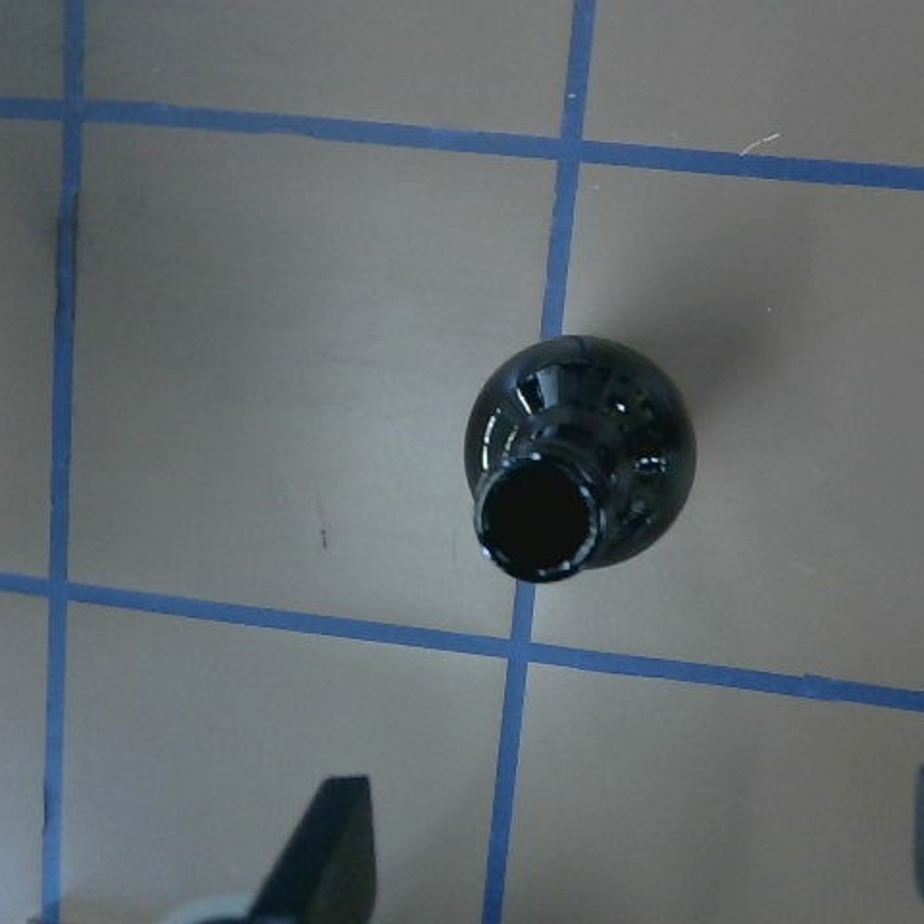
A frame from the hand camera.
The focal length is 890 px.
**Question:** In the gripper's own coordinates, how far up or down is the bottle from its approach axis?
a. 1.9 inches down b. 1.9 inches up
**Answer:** b

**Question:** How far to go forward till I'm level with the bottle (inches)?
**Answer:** 0.8 inches.

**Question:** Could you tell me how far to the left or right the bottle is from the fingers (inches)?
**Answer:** 0.5 inches left.

